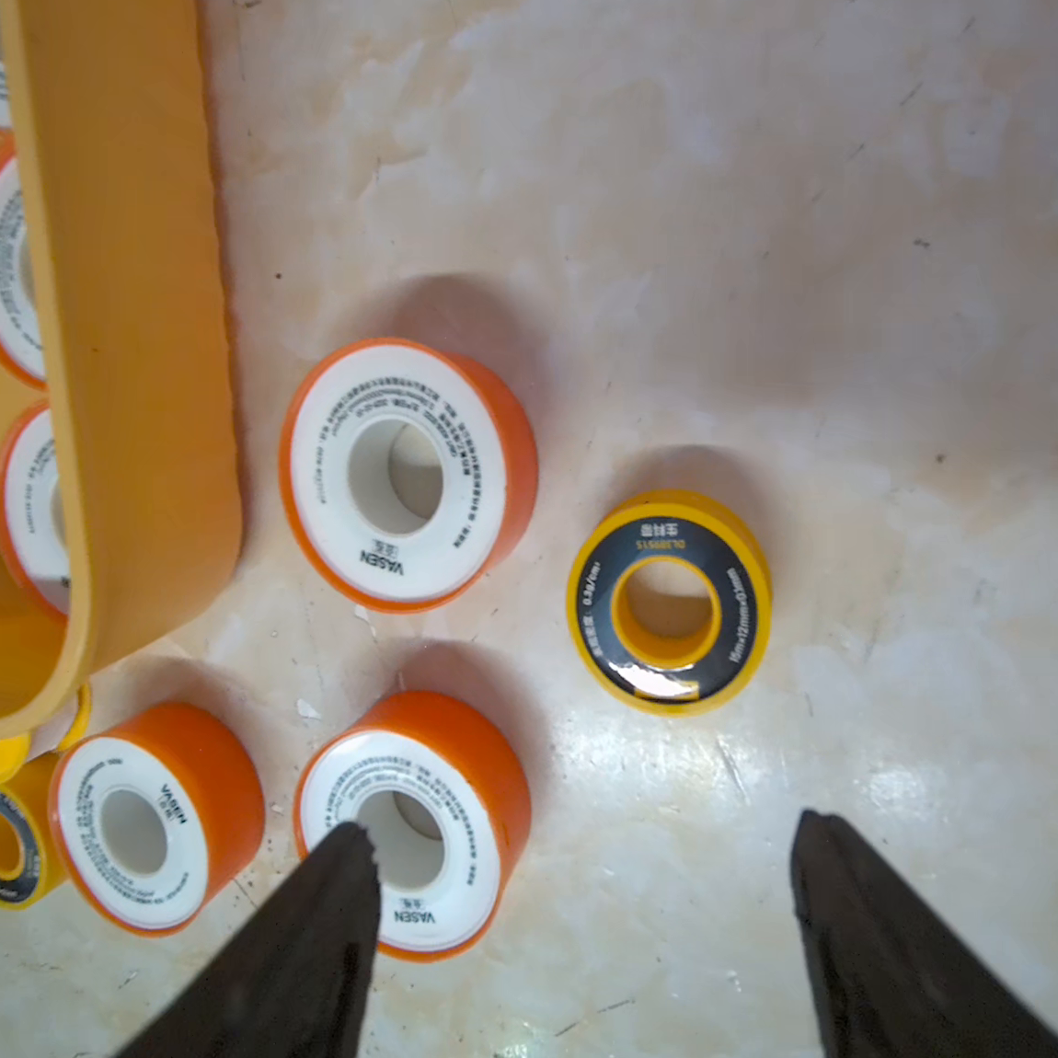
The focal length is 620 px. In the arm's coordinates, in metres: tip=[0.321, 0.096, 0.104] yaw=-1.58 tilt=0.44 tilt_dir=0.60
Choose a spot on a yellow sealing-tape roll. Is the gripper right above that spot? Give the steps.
Yellow sealing-tape roll: at (672, 672)
Spot straight below the gripper: (665, 674)
Gap right in the picture ≈ 0.002 m
Gap up in the picture ≈ 0.000 m
Picture right, in the arm's axes = (cos(yaw), sin(yaw)) = (cos(-1.58), sin(-1.58)) = (-0.009, -1.000)
Picture up, in the arm's axes = (-sin(yaw), cos(yaw)) = (1.000, -0.009)
Move = gap right × picture right + gap up × picture up = 0.002 × (-0.009, -1.000) + 0.000 × (1.000, -0.009) = (0.000, -0.002) m
New position = tip + move = (0.321, 0.096) + (0.000, -0.002) = (0.321, 0.094) m
Distance to move = √(0.000² + (-0.002)²) = 0.002 m
Lined up (within 0.02 m)? 0.002 < 0.02, so yes
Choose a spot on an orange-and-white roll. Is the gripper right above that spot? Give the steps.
Orange-and-white roll: at (420, 772)
Spot straight below the gripper: (665, 674)
Gap right in the picture ≈ -0.073 m
Gap up in the picture ≈ -0.035 m
Picture right, in the arm's axes = (cos(yaw), sin(yaw)) = (cos(-1.58), sin(-1.58)) = (-0.009, -1.000)
Picture up, in the arm's axes = (-sin(yaw), cos(yaw)) = (1.000, -0.009)
Move = gap right × picture right + gap up × picture up = -0.073 × (-0.009, -1.000) + (-0.035) × (1.000, -0.009) = (-0.034, 0.073) m
New position = tip + move = (0.321, 0.096) + (-0.034, 0.073) = (0.287, 0.169) m
Distance to move = √((-0.034)² + 0.073²) = 0.081 m
Lined up (within 0.02 m)? 0.081 ≥ 0.02, so no
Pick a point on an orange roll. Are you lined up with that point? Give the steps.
Orange roll: at (157, 795)
Spot straight below the gripper: (665, 674)
Gap right in the picture ≈ -0.174 m
Gap up in the picture ≈ -0.057 m
Picture right, in the arm's axes = (cos(yaw), sin(yaw)) = (cos(-1.58), sin(-1.58)) = (-0.009, -1.000)
Picture up, in the arm's axes = (-sin(yaw), cos(yaw)) = (1.000, -0.009)
Move = gap right × picture right + gap up × picture up = -0.174 × (-0.009, -1.000) + (-0.057) × (1.000, -0.009) = (-0.055, 0.175) m
New position = tip + move = (0.321, 0.096) + (-0.055, 0.175) = (0.266, 0.271) m
Distance to move = √((-0.055)² + 0.175²) = 0.183 m
Lined up (within 0.02 m)? 0.183 ≥ 0.02, so no
